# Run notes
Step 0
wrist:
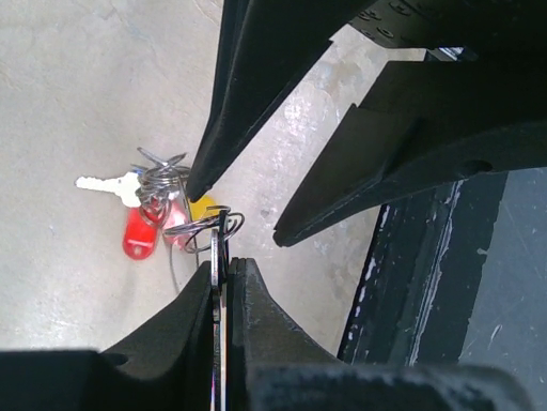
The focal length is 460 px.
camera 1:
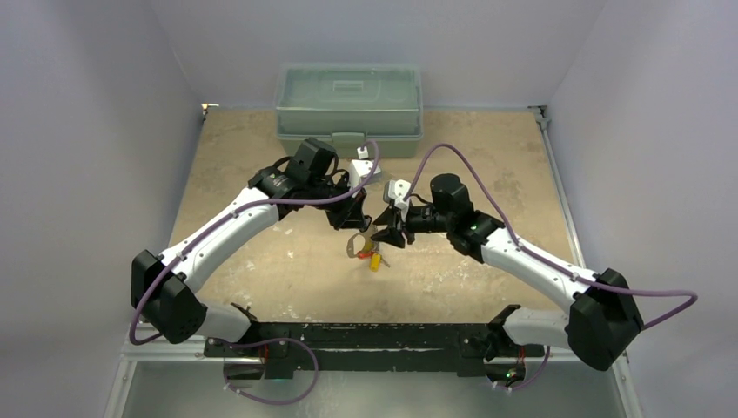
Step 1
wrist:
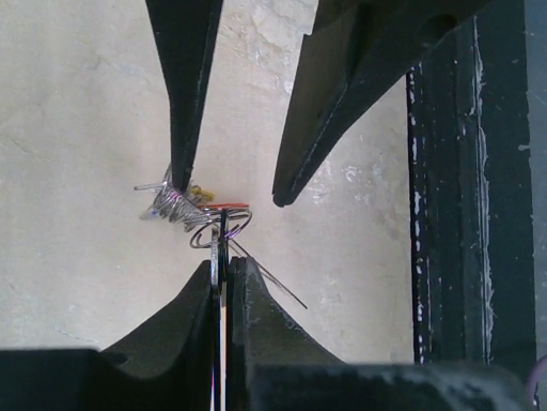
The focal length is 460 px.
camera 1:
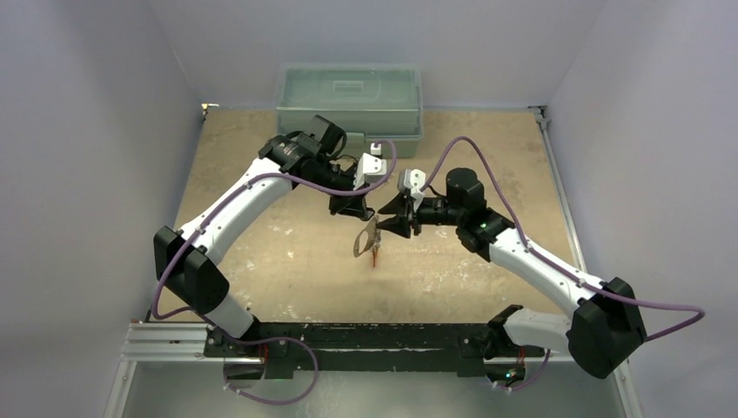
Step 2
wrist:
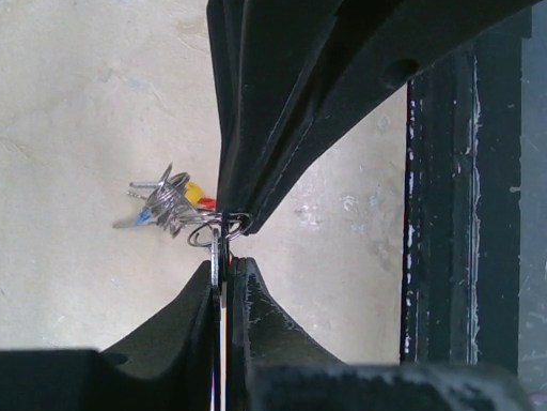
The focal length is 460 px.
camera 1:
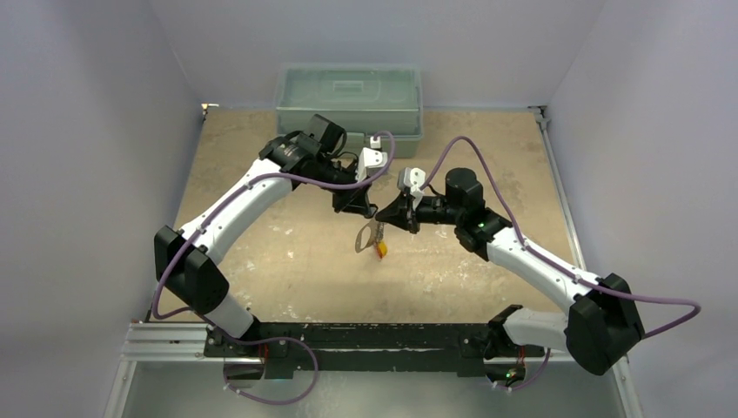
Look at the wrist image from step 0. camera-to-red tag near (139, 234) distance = 32.3 centimeters.
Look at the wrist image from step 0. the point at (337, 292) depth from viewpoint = 38.0 centimeters.
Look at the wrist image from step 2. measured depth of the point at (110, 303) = 33.8 centimeters.
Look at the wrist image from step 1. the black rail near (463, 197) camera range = 40.1 centimeters.
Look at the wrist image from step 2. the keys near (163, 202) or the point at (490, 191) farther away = The point at (490, 191).
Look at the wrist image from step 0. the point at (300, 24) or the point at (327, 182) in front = The point at (300, 24).
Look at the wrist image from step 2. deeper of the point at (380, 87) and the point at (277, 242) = The point at (277, 242).
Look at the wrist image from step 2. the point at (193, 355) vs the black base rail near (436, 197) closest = The point at (193, 355).
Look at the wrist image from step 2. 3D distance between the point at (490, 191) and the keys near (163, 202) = 28.9 centimeters.
